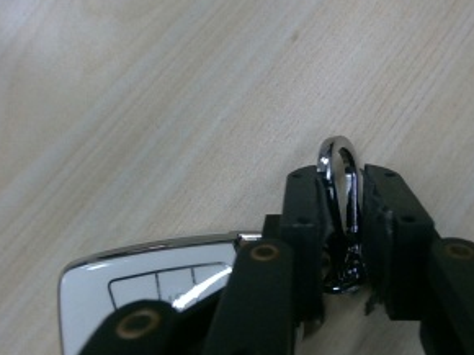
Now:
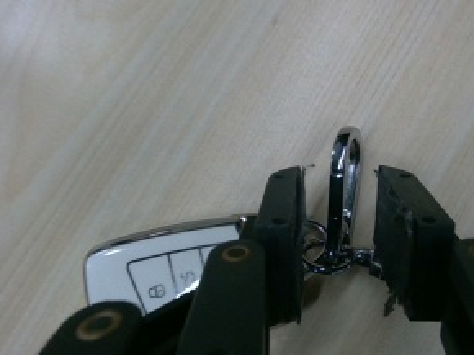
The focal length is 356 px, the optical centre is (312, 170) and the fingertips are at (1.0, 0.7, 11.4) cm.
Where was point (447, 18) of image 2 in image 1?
out of view
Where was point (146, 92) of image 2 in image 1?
[148, 98]
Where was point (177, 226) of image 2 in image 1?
[172, 241]
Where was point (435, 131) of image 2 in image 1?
[456, 171]
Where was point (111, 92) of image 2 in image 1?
[111, 94]
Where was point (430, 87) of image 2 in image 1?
[454, 124]
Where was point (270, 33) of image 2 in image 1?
[288, 50]
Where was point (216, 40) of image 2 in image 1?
[230, 51]
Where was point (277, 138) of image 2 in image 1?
[285, 162]
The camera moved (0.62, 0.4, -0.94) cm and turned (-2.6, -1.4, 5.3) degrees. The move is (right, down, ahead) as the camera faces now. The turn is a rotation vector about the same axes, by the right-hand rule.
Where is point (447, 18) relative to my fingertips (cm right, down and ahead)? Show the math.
Same point in image 1: out of view, so can't triangulate
Depth by eye ≈ 12.4 cm
Right of the camera = (x - centre x) · depth / focal length = (447 - 312) · 12.4 / 356 = 4.7 cm
Down from the camera = (y - centre y) · depth / focal length = (18 - 170) · 12.4 / 356 = -5.3 cm
Offset = (right, down, depth) - fingertips = (4.7, -5.3, 12.4) - (1.0, 0.7, 11.4) = (3.7, -6.0, 1.0) cm
Between the fingers? no
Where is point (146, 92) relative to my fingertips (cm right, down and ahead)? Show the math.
Same point in image 1: (148, 98)
Lens distortion: small
With the camera's turn undone = (148, 98) rotated by (2.6, 1.4, -5.3) degrees = (150, 97)
Disparity in y = 97 - 92 = 5 px, too small to triangulate
Depth by eye ≈ 13.2 cm
Right of the camera = (x - centre x) · depth / focal length = (146 - 312) · 13.2 / 356 = -6.2 cm
Down from the camera = (y - centre y) · depth / focal length = (92 - 170) · 13.2 / 356 = -2.9 cm
Offset = (right, down, depth) - fingertips = (-6.2, -2.9, 13.2) - (1.0, 0.7, 11.4) = (-7.2, -3.6, 1.8) cm
Between the fingers? no
